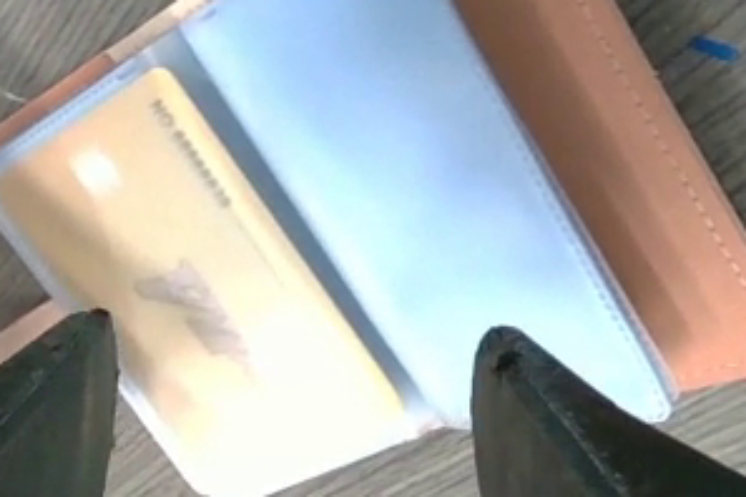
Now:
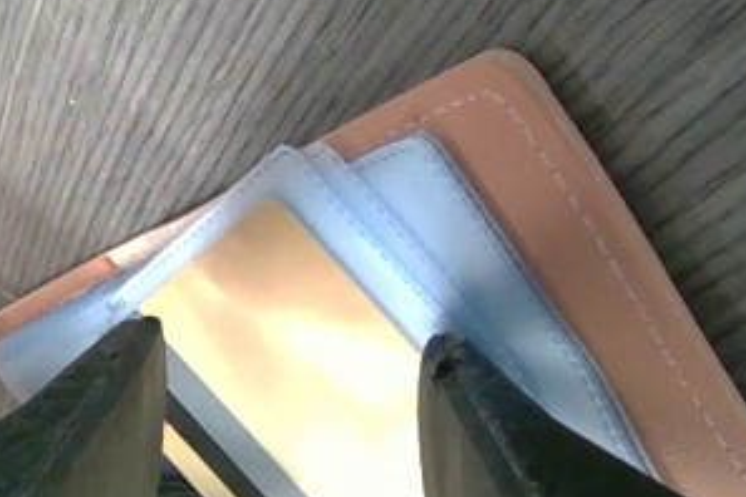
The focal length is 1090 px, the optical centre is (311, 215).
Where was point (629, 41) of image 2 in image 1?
out of view
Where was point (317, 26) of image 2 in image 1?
out of view
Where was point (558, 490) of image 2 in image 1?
on the gripper
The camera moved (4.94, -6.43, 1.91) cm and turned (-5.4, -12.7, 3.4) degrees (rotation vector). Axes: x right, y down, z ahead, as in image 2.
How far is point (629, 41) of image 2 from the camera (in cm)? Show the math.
Match in image 1: out of view, so can't triangulate
Depth ~ 10.8 cm
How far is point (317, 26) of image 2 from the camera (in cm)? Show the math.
Match in image 1: out of view, so can't triangulate
Depth ~ 13.1 cm
